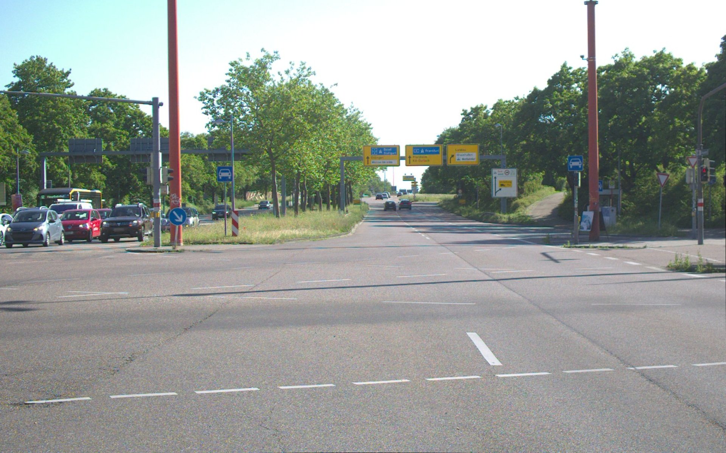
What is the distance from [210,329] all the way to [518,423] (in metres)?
7.28

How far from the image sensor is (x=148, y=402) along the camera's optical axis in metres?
10.3

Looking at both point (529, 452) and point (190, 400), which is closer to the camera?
point (529, 452)

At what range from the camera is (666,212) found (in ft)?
256

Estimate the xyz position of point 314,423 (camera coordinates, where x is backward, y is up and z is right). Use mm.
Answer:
(-9455, -1464, -337)

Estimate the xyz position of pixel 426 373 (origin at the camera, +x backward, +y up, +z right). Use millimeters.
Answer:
(-12004, -1401, 607)

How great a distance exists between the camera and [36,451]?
843 centimetres

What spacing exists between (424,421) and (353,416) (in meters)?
0.56

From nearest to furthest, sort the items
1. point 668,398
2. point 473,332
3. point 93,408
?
point 93,408, point 668,398, point 473,332

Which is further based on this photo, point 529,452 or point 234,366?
point 234,366

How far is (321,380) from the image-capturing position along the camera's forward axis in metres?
11.7

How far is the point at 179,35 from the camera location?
4793 cm

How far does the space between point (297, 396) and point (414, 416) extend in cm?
132

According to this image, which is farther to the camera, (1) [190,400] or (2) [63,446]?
(1) [190,400]

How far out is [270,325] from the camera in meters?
16.5

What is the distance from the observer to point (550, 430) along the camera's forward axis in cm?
903

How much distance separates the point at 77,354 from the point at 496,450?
20.8 ft

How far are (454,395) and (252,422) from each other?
6.80 ft

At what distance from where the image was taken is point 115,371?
12.4 meters

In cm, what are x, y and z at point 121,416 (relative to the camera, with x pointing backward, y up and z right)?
(-967, -144, -179)

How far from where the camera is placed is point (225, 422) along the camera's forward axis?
939 cm

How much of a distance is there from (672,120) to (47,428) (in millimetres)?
68075

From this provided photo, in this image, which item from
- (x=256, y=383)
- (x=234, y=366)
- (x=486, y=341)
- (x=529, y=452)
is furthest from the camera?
(x=486, y=341)
